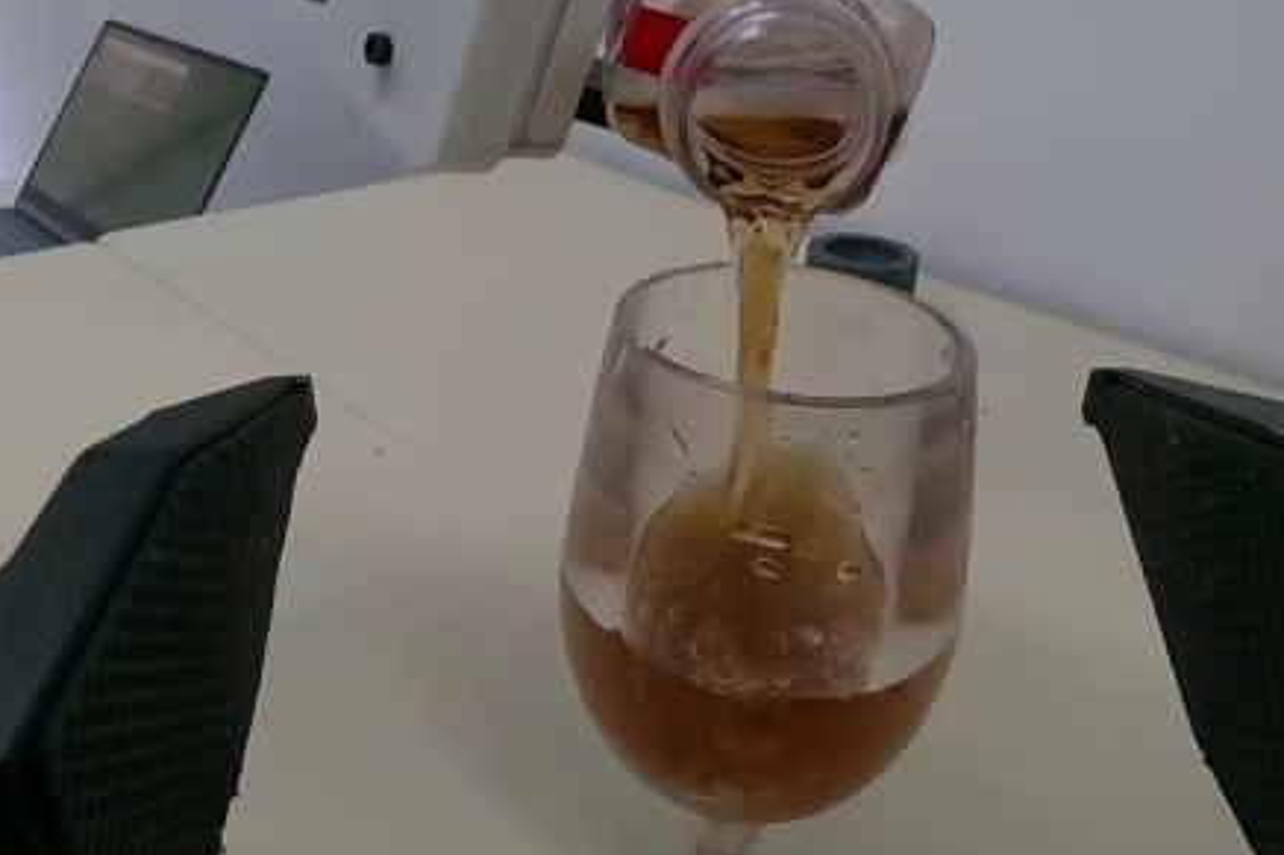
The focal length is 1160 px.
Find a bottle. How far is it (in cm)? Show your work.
Position in the image: (768, 69)
Edges: (613, 19), (899, 135)
Size in the image = sqrt((899 - 613)**2 + (135 - 19)**2) = 309 px
Real size ~ 5.2 cm
Distance = focal length * real size / size in the image = 1160 * 5.2 / 309 = 19.5 cm
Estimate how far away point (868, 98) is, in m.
0.182
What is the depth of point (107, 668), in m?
0.063
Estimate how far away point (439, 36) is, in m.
0.185
